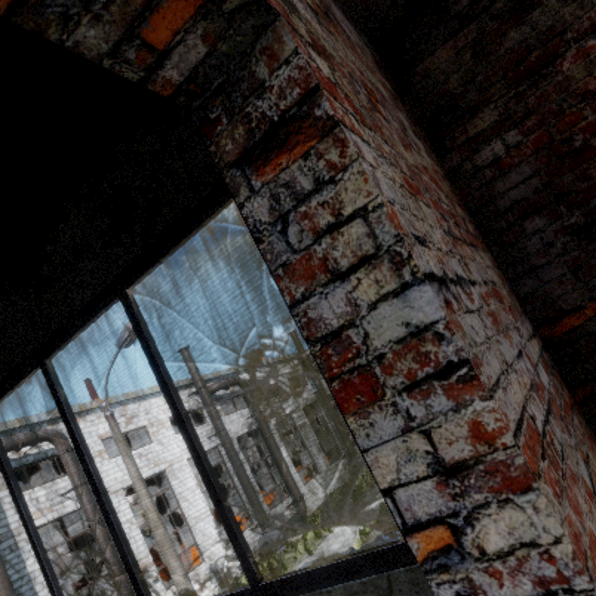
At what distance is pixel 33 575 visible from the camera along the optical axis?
16572 millimetres

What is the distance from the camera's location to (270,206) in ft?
3.72

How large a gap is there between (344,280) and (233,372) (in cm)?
3220

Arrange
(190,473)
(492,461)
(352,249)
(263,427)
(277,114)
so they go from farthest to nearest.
1. (263,427)
2. (190,473)
3. (277,114)
4. (352,249)
5. (492,461)

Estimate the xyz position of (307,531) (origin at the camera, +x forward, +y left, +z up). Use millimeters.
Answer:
(25836, -558, -13532)

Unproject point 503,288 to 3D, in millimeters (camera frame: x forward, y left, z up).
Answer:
(2264, -967, 30)

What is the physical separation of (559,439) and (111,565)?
833 inches

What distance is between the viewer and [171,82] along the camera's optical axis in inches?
44.9

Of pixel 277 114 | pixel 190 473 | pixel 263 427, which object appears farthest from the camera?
pixel 263 427

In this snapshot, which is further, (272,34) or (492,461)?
(272,34)

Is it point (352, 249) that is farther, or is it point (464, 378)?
point (352, 249)

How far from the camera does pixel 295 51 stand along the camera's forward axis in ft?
3.61

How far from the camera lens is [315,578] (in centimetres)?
168

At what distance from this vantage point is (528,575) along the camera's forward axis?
0.86m

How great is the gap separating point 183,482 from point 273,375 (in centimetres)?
1342

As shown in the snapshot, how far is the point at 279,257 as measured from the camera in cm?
112

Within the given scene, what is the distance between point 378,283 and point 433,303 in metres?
0.12

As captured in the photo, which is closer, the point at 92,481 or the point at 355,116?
the point at 355,116

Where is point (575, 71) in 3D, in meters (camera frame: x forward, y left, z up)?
(2.60, -1.42, 1.13)

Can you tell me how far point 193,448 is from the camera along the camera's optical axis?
1955 mm

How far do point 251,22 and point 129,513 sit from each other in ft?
78.1

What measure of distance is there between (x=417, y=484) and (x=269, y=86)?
0.93m

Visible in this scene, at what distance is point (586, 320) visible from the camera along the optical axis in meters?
2.54
